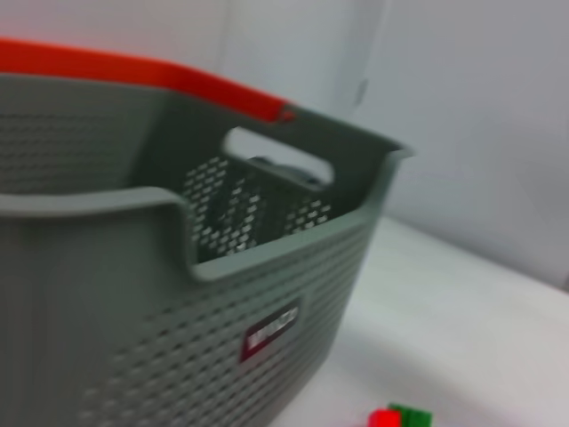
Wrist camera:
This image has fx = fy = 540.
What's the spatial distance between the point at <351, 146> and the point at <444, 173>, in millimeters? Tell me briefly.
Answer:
It's about 467 mm.
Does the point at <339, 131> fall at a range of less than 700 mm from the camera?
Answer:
Yep.
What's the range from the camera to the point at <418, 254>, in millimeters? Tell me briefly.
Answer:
About 761 mm from the camera.
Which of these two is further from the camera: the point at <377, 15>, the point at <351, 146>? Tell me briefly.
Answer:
I think the point at <377, 15>.
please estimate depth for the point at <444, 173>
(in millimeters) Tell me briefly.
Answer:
It's 857 mm away.
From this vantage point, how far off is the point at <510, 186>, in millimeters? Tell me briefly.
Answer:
About 820 mm.
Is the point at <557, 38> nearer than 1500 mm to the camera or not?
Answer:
Yep.
